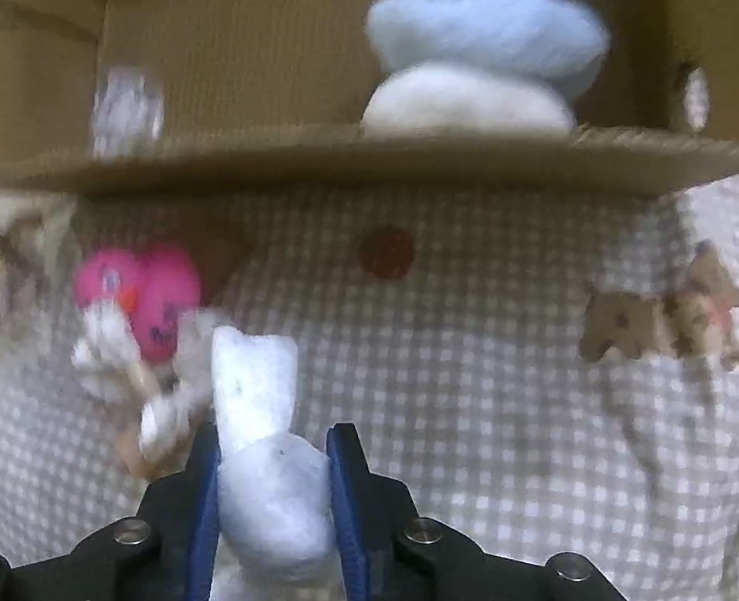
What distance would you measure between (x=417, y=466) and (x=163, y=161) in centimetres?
11.6

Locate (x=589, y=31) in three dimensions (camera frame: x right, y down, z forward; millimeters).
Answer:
(68, -78, 120)

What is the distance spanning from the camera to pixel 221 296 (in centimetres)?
19.0

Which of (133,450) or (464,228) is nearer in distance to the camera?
(133,450)

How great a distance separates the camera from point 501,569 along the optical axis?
0.239ft

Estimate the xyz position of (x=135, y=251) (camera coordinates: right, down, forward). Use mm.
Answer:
(-105, -23, 205)

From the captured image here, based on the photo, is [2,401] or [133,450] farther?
[2,401]

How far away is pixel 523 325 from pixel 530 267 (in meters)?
0.02

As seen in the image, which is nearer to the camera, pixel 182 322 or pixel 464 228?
pixel 182 322

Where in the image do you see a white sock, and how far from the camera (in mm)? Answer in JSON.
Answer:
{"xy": [270, 472], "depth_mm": 94}

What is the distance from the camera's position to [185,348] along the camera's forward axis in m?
0.15

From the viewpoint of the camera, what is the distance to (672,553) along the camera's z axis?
115 mm

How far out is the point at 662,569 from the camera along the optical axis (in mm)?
114

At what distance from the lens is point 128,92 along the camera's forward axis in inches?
8.26

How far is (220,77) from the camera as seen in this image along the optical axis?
0.691ft

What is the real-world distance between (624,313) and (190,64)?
8.68 inches

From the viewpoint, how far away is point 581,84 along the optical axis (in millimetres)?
133

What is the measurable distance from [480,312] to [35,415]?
0.18 meters
